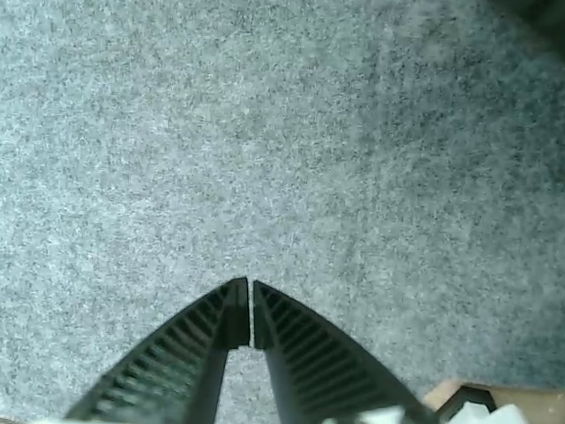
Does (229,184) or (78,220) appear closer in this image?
(229,184)

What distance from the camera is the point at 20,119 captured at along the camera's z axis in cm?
25.4

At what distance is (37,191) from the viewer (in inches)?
10.18

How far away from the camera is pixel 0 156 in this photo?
10.24 inches

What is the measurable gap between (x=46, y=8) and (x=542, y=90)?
253 millimetres

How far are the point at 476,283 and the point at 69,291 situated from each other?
8.97 inches

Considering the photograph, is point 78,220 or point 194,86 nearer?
point 194,86

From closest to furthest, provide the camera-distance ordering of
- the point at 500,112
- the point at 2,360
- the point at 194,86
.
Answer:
the point at 500,112 < the point at 194,86 < the point at 2,360

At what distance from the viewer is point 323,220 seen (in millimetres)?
226

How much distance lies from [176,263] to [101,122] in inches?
3.48

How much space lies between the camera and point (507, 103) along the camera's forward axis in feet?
0.662

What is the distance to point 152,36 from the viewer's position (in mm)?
230

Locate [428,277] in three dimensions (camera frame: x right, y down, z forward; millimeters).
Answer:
(72, 32, 219)

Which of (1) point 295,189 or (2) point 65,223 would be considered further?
(2) point 65,223

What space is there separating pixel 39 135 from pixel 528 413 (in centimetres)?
30.3

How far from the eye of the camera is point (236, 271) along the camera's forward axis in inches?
9.47

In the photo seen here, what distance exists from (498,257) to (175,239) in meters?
0.165

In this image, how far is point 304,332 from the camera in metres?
0.108

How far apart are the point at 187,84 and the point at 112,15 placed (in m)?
0.055

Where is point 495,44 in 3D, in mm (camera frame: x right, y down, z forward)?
(94, -74, 199)

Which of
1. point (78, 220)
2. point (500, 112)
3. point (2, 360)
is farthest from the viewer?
point (2, 360)

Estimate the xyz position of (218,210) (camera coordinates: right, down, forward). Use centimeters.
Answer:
(-3.5, -0.1, 23.7)

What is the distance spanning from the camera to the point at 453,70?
20.4 centimetres
